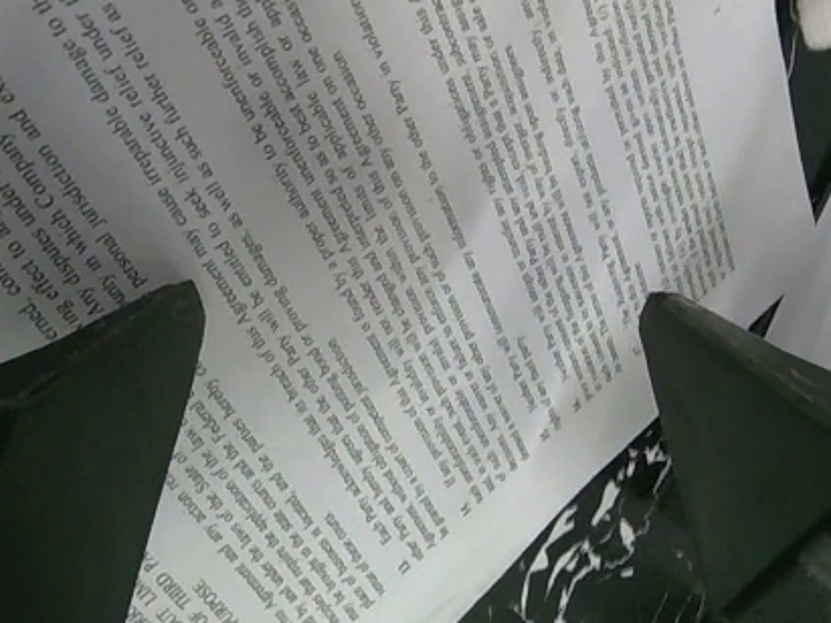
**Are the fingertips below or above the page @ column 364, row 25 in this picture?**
below

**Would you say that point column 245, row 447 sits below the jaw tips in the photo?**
yes

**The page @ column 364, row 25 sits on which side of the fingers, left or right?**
left

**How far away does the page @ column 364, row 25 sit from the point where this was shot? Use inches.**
6.3 in

